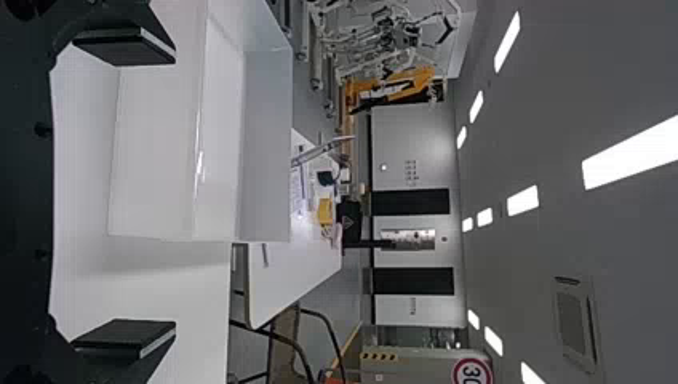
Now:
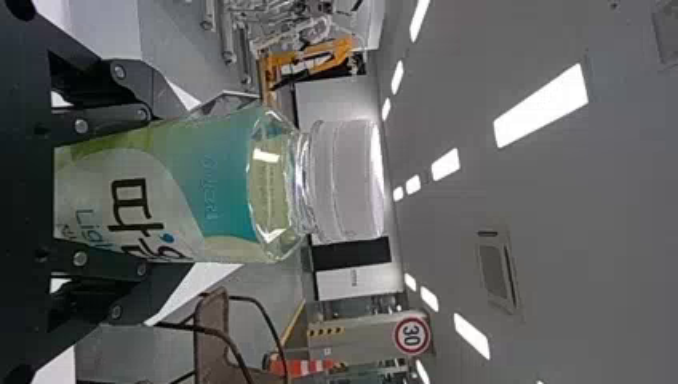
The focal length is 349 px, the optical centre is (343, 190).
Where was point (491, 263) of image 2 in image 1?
[569, 313]
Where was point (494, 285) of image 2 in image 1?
[571, 338]
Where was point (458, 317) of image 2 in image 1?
[525, 367]
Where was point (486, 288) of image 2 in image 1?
[561, 340]
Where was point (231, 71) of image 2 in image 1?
[316, 96]
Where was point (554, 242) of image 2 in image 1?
[649, 301]
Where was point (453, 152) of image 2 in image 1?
[532, 189]
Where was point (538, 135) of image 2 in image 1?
[634, 181]
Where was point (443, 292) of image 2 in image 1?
[510, 336]
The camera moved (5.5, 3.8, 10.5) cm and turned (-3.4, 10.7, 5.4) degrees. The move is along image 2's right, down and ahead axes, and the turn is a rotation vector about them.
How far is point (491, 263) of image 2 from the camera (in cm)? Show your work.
Match in image 1: (569, 313)
Lens distortion: small
Corrected for the turn = (569, 313) rotated by (3.4, -10.7, -5.4) degrees = (491, 263)
Disparity in x = 491 - 491 = 0 px, too small to triangulate
Depth by eye ≈ 384.5 cm
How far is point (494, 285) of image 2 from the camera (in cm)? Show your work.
Match in image 1: (571, 338)
Lens distortion: small
Corrected for the turn = (571, 338) rotated by (3.4, -10.7, -5.4) degrees = (494, 285)
Disparity in x = 494 - 494 = 0 px, too small to triangulate
Depth by eye ≈ 381.9 cm
